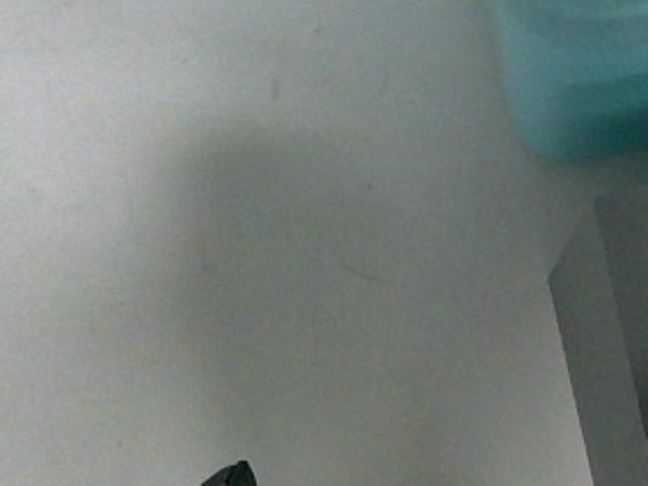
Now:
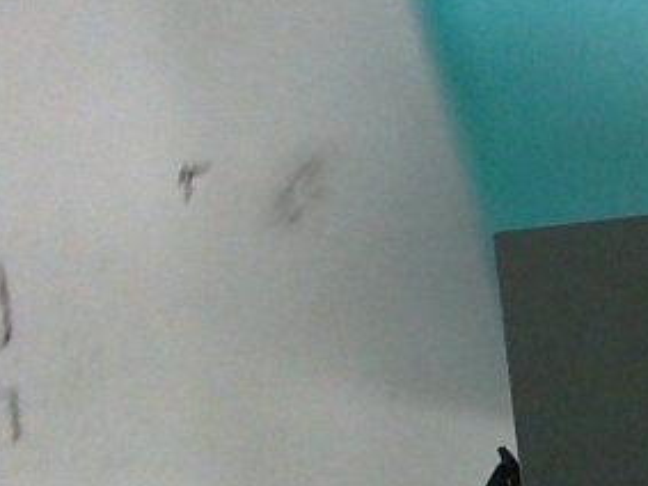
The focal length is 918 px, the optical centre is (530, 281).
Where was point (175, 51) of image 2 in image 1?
out of view
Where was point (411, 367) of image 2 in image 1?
[304, 37]
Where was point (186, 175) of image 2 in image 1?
out of view
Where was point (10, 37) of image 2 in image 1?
out of view
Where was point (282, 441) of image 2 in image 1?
[88, 134]
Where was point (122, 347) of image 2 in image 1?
out of view
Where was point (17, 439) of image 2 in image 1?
out of view
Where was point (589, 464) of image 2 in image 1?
moved
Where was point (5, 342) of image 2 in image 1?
out of view
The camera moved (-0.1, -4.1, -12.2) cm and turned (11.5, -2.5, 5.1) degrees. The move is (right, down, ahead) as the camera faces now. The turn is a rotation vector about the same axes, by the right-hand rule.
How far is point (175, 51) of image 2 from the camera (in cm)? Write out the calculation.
In image 1: out of view, so can't triangulate
Depth ≈ 38.7 cm
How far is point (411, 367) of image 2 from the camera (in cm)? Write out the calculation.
In image 1: (304, 37)
Lens distortion: small
Without the rotation = (304, 37) rotated by (-11.5, 2.5, -5.1) degrees = (340, 246)
Parallax in y = 246 − 367 = -121 px
Pixels from centre = 246 − 281 = -35 px
Depth = (focal length × move down − pixels from centre × move ahead) / parallax = (918 × (-4.1) − (-35) × (-12.2)) / (-121) = (-3763.8 − 427) / (-121) = -4190.8 / (-121) = 34.6 cm
